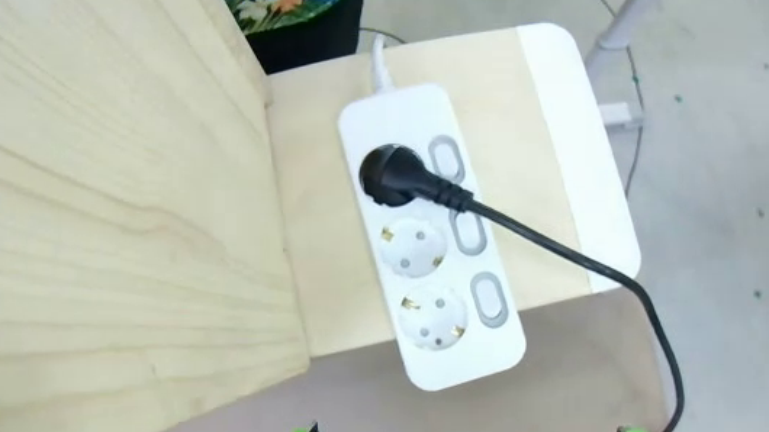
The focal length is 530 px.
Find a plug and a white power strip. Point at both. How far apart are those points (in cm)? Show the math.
Plug: at (395, 177), depth ≈ 28.7 cm
White power strip: at (437, 260), depth ≈ 29.3 cm
Offset in the image plane ≈ 5.1 cm
Depth offset = 29.3 - 28.7 = 0.6 cm
Straight-line distance = √(offset in the image plane² + depth offset²) = √(5.1² + 0.6²) = 5.1 cm
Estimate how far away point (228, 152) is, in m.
0.225
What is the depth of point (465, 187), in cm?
29.8
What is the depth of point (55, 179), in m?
0.087
